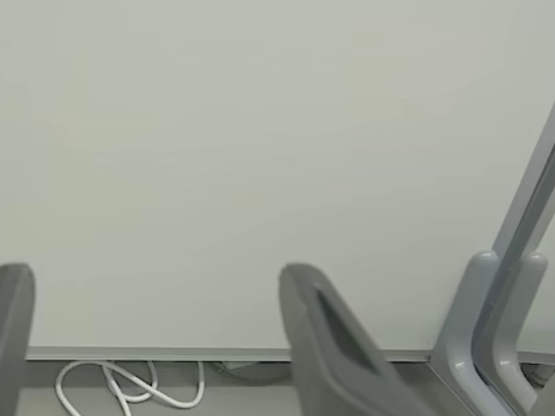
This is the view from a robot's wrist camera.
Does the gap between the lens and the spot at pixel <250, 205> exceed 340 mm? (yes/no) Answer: yes
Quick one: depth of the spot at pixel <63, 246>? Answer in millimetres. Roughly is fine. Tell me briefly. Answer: Close to 703 mm.
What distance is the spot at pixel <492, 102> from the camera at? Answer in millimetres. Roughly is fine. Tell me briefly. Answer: About 797 mm from the camera.
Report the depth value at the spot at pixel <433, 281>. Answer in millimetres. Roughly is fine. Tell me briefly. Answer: Maybe 898 mm.
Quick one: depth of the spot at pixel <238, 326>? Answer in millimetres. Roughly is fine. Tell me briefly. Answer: Somewhere near 831 mm.
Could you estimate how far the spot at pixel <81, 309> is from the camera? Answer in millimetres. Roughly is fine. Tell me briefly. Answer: Looks like 747 mm.
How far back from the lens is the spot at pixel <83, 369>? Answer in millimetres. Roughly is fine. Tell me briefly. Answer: 849 mm or so.
